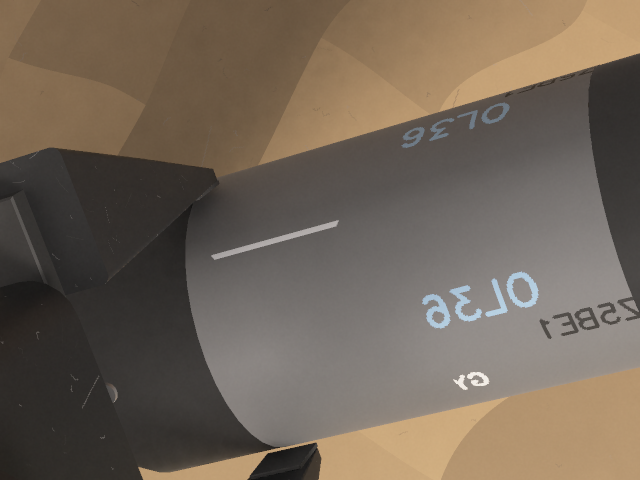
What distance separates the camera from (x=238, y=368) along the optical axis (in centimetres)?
44.7

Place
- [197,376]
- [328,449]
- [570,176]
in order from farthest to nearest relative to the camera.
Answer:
[328,449]
[197,376]
[570,176]

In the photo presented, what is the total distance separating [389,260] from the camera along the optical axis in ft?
1.400

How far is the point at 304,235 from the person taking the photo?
1.437 ft

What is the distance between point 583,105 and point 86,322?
0.142 meters

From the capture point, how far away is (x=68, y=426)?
35.8 centimetres

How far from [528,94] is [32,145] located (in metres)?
0.199

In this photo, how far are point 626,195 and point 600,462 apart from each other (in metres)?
0.177

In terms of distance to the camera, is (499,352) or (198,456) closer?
(499,352)

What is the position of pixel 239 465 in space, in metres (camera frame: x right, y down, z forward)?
(-0.026, 0.072, 0.561)

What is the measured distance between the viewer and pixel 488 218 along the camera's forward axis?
0.417 meters

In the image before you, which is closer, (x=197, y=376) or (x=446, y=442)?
(x=197, y=376)

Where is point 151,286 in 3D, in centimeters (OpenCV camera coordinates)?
(-4.4, 1.2, 45.4)

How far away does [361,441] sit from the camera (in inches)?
22.10

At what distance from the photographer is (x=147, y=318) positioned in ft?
1.487

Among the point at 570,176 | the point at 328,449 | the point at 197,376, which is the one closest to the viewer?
the point at 570,176

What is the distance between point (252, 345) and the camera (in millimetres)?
443

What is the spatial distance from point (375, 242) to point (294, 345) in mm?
34

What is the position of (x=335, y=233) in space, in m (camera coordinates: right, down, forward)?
(0.004, -0.002, 0.434)

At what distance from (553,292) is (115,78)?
209mm

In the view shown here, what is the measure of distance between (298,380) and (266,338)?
0.045 feet

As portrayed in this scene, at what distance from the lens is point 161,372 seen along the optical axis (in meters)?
0.454
